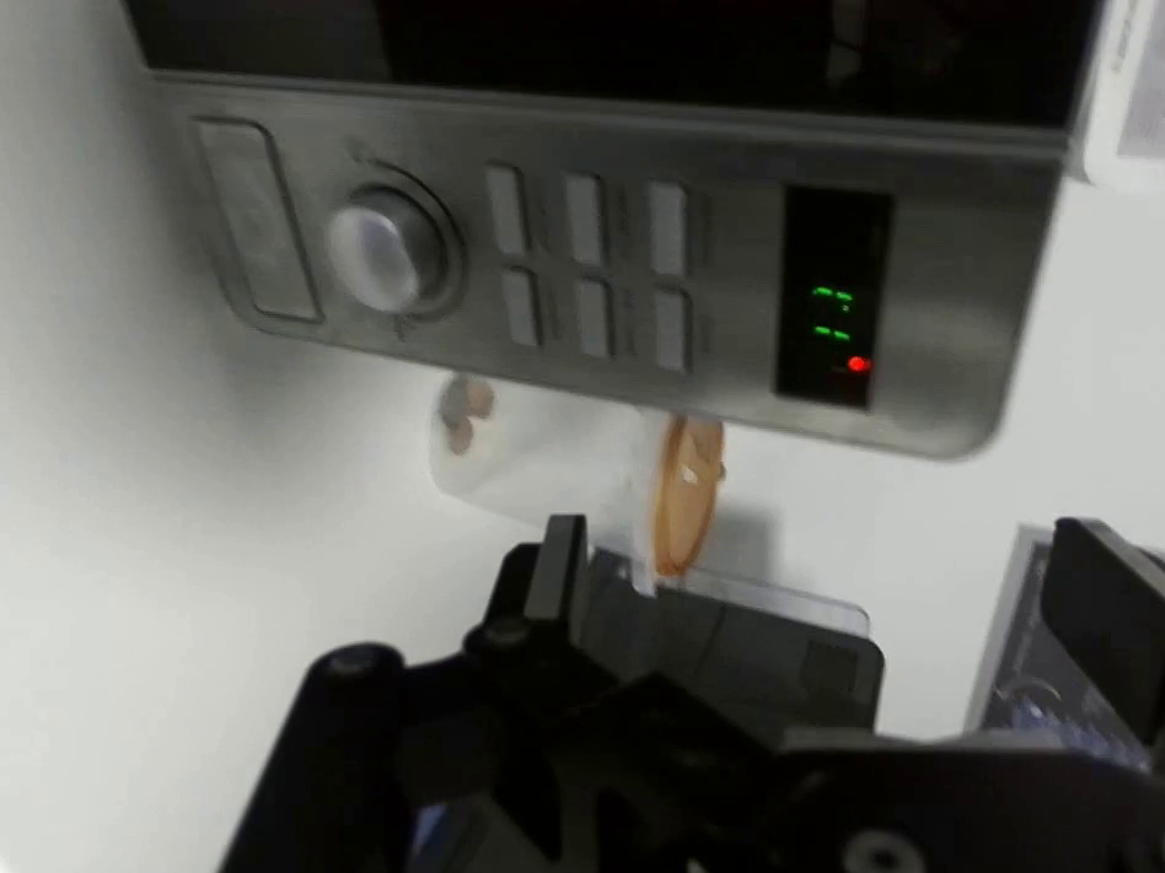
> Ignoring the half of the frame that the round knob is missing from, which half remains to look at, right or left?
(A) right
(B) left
(B)
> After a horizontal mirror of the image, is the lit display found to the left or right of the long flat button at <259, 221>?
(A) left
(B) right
(A)
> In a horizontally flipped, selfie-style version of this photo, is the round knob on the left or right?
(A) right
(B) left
(A)
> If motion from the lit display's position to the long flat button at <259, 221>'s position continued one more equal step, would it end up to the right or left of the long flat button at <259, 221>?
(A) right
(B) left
(B)
